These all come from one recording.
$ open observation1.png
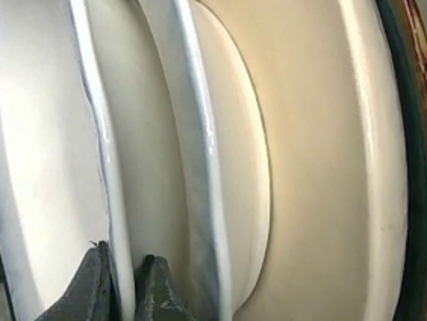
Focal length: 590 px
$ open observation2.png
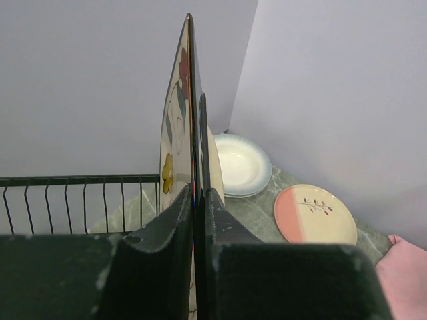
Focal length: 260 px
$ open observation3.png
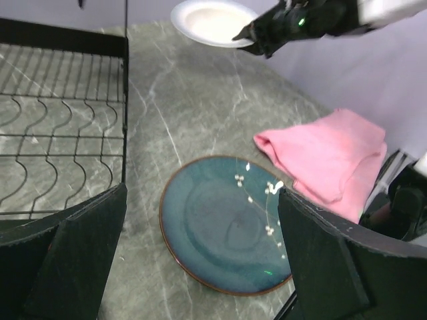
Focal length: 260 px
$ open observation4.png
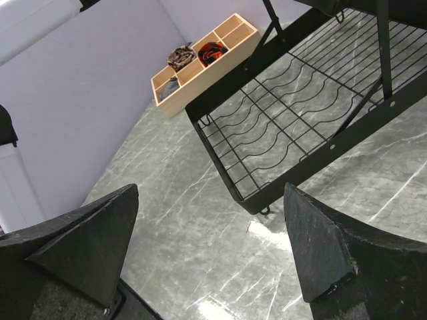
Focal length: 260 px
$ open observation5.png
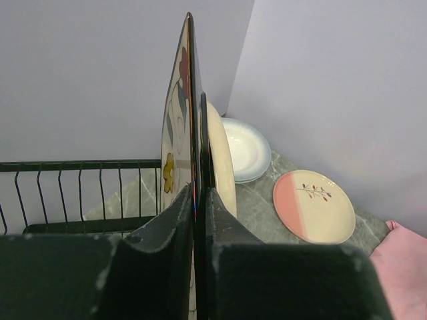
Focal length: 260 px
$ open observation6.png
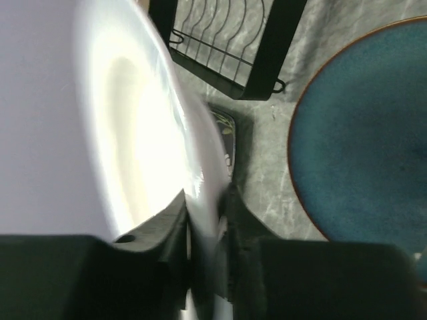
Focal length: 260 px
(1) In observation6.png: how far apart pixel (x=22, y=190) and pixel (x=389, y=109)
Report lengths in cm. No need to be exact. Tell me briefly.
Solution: The distance is about 76 centimeters.
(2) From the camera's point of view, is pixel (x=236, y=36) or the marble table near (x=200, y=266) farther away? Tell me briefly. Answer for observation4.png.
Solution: That would be pixel (x=236, y=36).
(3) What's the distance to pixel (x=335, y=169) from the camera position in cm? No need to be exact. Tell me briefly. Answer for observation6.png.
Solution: I'd say 28 centimeters.
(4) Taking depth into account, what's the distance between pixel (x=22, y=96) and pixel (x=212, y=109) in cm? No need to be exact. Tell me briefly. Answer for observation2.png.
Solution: About 46 centimeters, straight-line.
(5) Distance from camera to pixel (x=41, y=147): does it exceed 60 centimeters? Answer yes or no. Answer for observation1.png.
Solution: no
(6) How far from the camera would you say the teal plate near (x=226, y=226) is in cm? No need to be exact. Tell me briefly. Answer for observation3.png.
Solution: Roughly 38 centimeters from the viewpoint.
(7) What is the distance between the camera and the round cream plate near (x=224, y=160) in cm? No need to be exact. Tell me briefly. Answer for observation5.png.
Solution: Looks like 16 centimeters.
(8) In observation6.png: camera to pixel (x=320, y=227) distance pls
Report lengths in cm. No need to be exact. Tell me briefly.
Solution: It's about 28 centimeters away.
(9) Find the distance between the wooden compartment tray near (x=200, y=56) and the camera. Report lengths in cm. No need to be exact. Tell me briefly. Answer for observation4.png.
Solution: 68 centimeters.
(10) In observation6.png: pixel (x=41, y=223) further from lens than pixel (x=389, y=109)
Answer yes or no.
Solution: yes
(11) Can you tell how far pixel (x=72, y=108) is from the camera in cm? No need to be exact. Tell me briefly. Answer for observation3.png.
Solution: I'd say 46 centimeters.
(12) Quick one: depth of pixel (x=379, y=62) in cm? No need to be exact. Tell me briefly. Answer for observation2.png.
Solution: It's roughly 50 centimeters from the lens.
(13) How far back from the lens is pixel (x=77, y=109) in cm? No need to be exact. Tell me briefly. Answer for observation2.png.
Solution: Pixel (x=77, y=109) sits about 39 centimeters away.
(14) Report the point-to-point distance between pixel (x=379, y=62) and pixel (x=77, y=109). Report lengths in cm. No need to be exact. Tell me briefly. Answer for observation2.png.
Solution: Around 55 centimeters.
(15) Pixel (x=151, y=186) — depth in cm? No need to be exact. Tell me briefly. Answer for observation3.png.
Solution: Pixel (x=151, y=186) sits about 40 centimeters away.
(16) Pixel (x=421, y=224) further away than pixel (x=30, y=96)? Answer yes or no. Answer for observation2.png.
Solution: yes
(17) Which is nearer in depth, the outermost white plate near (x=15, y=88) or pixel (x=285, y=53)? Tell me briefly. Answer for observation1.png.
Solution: Pixel (x=285, y=53) is nearer.
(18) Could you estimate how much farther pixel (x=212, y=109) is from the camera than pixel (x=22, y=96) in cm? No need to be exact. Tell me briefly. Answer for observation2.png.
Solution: Pixel (x=212, y=109) is 39 centimeters farther back.
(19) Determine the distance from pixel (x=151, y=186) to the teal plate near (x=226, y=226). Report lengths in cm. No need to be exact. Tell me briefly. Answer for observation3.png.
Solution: They're about 13 centimeters apart.
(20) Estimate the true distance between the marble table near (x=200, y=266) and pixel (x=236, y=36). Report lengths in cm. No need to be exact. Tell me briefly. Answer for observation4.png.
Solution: Just about 56 centimeters.
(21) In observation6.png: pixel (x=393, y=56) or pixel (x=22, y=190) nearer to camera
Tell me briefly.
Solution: Pixel (x=393, y=56), I think.
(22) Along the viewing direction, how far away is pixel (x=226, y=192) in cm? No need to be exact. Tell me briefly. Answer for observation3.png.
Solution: Pixel (x=226, y=192) sits about 41 centimeters away.
